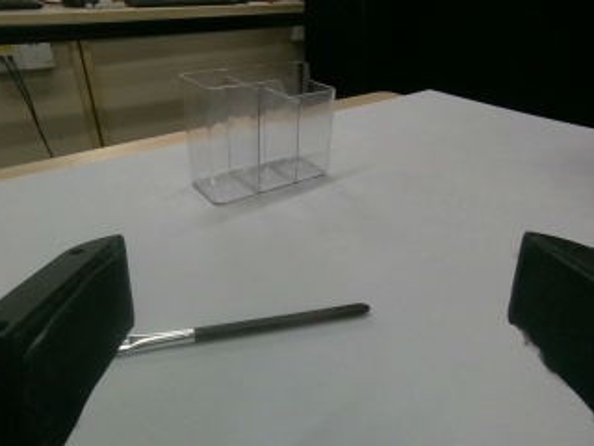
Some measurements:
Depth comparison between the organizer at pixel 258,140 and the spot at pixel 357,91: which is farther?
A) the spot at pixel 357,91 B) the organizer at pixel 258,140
A)
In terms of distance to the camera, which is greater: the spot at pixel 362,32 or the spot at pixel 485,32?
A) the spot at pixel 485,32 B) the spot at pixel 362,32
B)
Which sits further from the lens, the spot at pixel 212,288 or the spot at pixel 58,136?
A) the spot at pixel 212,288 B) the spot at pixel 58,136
B)
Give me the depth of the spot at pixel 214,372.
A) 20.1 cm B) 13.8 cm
A)
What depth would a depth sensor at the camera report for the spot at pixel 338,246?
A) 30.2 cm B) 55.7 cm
A)
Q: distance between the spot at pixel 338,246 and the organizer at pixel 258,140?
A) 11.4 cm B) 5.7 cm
A)
